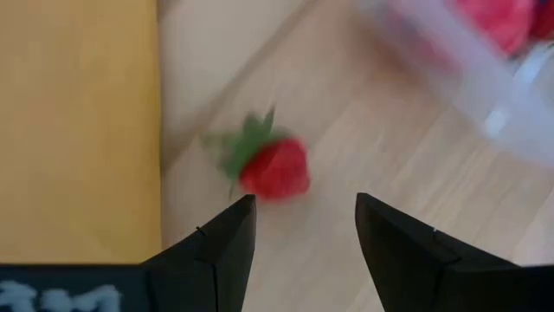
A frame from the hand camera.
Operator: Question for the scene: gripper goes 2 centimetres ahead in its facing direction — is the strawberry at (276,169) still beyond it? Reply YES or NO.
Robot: NO.
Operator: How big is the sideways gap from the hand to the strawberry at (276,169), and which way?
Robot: 1.1 centimetres to the left.
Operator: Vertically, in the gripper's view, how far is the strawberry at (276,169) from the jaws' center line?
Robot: 1.1 centimetres up.
